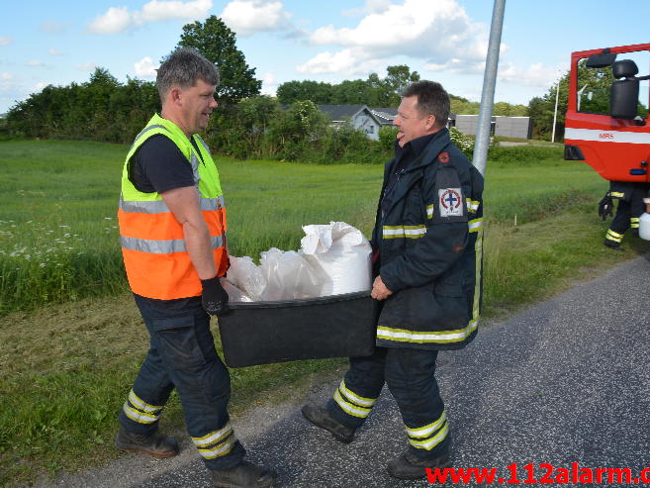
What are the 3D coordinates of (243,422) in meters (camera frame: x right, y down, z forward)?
(-0.48, 1.05, 3.37)

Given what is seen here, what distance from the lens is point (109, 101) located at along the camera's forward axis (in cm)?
4179

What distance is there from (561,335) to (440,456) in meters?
2.47

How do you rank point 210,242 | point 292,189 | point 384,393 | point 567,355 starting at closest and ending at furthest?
point 210,242 < point 384,393 < point 567,355 < point 292,189

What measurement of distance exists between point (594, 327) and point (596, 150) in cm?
391

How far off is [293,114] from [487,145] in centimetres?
2942

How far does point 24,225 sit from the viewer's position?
7359mm

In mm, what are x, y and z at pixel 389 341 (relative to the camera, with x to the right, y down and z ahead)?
(306, 467, 2751)

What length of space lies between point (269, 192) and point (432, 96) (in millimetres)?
14763

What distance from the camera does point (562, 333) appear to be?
16.3ft

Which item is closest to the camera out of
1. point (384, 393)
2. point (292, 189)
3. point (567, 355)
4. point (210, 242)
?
point (210, 242)

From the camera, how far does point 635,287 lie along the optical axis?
21.1 ft

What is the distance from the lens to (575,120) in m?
8.28

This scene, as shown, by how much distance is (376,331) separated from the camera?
9.17 feet

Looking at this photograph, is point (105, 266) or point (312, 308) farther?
point (105, 266)

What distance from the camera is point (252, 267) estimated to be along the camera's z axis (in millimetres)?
2707

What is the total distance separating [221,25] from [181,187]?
153ft

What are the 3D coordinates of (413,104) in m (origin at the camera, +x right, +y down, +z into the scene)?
(0.42, -0.67, 2.77)

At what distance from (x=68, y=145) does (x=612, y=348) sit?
132 ft

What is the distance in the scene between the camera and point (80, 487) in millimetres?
2703

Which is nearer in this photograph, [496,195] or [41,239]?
[41,239]

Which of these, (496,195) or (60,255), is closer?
(60,255)

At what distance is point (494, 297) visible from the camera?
19.1 ft
